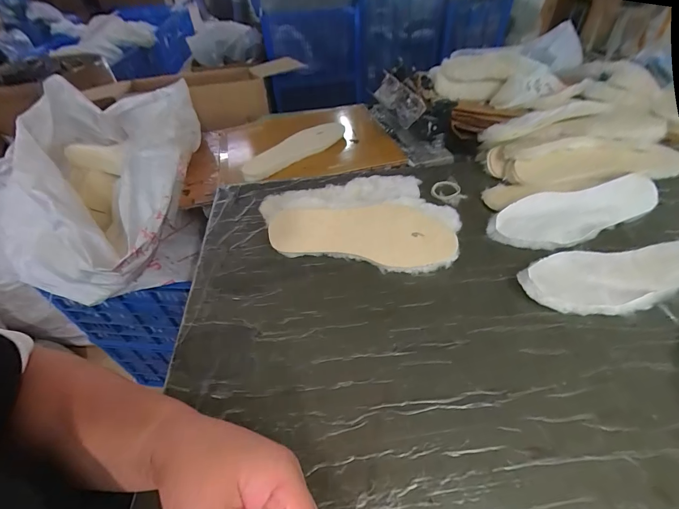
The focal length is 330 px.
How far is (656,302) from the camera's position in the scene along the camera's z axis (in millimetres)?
402

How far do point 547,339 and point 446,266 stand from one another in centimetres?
14.9

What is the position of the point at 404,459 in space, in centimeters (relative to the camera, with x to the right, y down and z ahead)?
(6.2, 19.5, 31.0)

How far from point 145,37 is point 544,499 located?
2925 mm

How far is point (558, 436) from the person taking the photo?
0.32 metres

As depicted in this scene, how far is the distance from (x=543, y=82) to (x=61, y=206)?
42.46 inches

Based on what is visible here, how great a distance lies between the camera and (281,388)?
36.0 centimetres

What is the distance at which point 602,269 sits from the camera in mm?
440

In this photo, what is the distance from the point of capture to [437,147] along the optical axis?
71.7 cm

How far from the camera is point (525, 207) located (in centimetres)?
51.1

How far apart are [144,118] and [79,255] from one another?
15.70 inches

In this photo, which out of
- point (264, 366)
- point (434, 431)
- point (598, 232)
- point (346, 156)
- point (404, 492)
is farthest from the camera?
point (346, 156)

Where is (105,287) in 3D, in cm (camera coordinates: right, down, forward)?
(-46.5, 6.6, 64.5)

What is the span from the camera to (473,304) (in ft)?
1.41

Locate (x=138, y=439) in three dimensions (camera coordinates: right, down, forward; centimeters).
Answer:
(-13.3, 12.3, 21.6)

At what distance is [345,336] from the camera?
403mm

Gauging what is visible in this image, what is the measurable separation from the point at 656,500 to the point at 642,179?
46.2 cm

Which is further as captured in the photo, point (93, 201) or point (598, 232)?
point (93, 201)

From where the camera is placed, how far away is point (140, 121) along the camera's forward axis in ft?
2.70

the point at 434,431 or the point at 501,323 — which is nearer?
the point at 434,431

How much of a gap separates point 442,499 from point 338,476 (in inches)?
3.67

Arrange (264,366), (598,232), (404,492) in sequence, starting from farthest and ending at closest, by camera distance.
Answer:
(598,232) > (264,366) > (404,492)

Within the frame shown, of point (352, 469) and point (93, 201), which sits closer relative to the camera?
point (352, 469)
